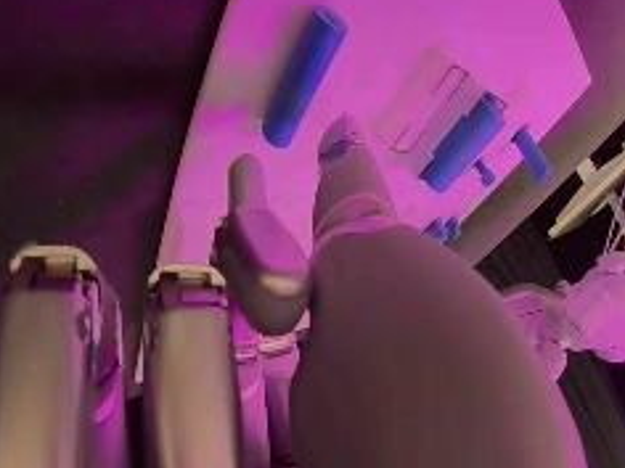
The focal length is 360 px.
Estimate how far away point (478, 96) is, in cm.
18.6
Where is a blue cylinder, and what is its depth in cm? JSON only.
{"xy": [321, 35], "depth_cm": 11.5}
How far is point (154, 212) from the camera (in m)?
0.161
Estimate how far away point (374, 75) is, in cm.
16.1
